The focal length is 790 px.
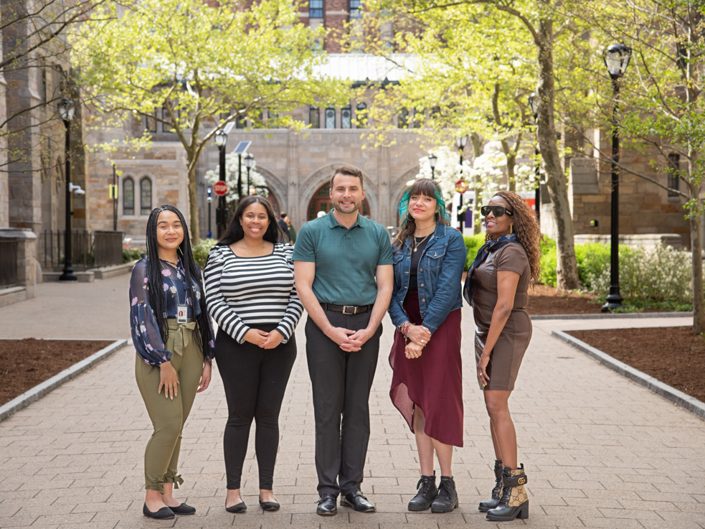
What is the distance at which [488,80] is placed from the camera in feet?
74.8

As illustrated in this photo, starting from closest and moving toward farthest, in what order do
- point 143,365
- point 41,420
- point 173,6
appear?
point 143,365 < point 41,420 < point 173,6

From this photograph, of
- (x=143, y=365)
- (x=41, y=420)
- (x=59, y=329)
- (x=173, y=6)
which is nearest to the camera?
(x=143, y=365)

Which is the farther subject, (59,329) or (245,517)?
(59,329)

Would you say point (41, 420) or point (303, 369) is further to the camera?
point (303, 369)

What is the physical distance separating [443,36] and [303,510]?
69.9 ft

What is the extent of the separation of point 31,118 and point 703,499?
75.9ft

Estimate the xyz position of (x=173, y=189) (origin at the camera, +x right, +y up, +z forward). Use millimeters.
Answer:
(-10502, 4368, 46042)

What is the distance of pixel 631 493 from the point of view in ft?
16.4

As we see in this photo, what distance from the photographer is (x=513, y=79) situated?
2224cm

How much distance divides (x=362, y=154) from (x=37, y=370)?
46670 mm

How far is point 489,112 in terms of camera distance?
27118 millimetres

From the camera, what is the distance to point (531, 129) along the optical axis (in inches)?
875

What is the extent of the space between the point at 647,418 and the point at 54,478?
509cm

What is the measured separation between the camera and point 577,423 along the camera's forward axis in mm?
7010

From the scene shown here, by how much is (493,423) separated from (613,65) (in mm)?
10495

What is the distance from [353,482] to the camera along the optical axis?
4715mm

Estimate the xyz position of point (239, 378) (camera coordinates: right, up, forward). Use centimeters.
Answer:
(-66, -67, 463)

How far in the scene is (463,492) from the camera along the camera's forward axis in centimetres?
509

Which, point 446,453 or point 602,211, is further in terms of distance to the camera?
point 602,211

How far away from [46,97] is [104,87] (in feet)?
14.3

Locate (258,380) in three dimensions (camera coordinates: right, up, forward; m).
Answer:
(-0.56, -0.69, 4.70)

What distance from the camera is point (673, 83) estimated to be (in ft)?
52.0
